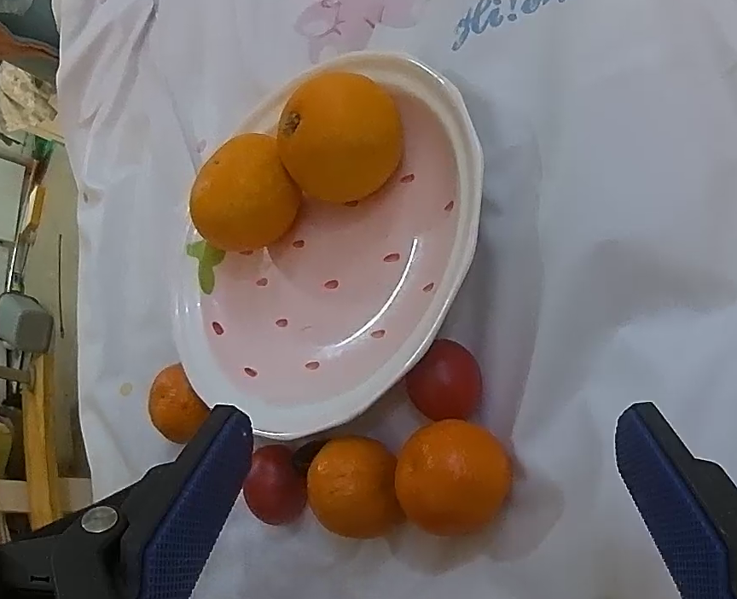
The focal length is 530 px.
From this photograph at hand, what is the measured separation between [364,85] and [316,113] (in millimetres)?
27

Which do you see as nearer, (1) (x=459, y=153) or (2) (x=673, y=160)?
(2) (x=673, y=160)

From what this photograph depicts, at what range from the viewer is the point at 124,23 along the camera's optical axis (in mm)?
456

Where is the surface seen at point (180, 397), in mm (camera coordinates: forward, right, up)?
(268, -102, -53)

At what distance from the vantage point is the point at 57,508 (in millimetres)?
1215

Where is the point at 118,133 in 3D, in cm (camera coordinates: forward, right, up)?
(39.1, -21.4, 13.4)

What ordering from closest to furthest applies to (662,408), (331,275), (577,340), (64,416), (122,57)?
(662,408)
(577,340)
(331,275)
(122,57)
(64,416)

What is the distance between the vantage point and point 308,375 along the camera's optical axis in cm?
25.3

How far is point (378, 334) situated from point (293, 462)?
0.072 meters

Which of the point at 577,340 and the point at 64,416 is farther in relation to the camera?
the point at 64,416

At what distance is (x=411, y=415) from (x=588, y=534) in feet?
0.288

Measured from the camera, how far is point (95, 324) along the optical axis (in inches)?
13.65

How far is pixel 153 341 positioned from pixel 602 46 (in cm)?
30.4

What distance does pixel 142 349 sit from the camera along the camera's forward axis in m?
0.324

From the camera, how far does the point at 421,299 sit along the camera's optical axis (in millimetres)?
222

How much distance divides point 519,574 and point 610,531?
0.038m

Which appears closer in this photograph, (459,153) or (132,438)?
(459,153)

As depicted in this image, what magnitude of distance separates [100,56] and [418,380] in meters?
0.484

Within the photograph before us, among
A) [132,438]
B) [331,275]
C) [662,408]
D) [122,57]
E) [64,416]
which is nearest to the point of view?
[662,408]

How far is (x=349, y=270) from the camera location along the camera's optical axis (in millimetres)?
259

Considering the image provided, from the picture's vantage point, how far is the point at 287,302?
0.280 metres

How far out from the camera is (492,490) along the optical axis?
170 mm

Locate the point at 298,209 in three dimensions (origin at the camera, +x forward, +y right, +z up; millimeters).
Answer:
(271, -37, 46)
